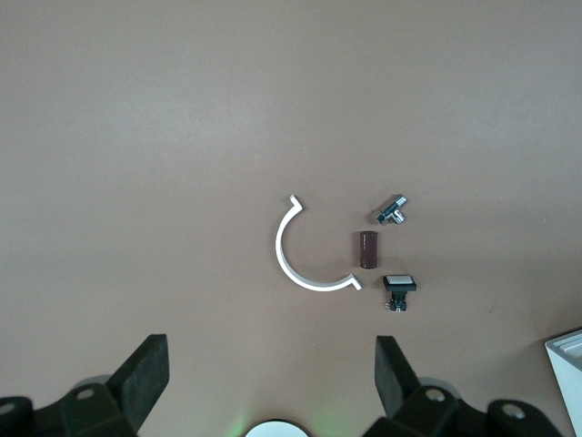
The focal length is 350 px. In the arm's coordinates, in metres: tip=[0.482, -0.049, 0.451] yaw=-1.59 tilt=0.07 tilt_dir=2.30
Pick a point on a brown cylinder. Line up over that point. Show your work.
Brown cylinder: pixel (368, 237)
Where the gripper would land: (302, 221)
Offset right in the picture: about 0.111 m
Offset up in the picture: about -0.024 m
Picture right, in the arm's axes = (cos(yaw), sin(yaw)) = (cos(-1.59), sin(-1.59)) = (-0.019, -1.000)
Picture up, in the arm's axes = (-sin(yaw), cos(yaw)) = (1.000, -0.019)
Move = offset right * picture right + offset up * picture up = 0.111 * (-0.019, -1.000) + (-0.024) * (1.000, -0.019) = (-0.026, -0.111) m
Target = tip + move = (0.482, -0.049) + (-0.026, -0.111) = (0.456, -0.160) m
Distance to move = sqrt((-0.026)^2 + (-0.111)^2) = 0.114 m
Already lined up (within 0.02 m)? 0.114 >= 0.02, so no
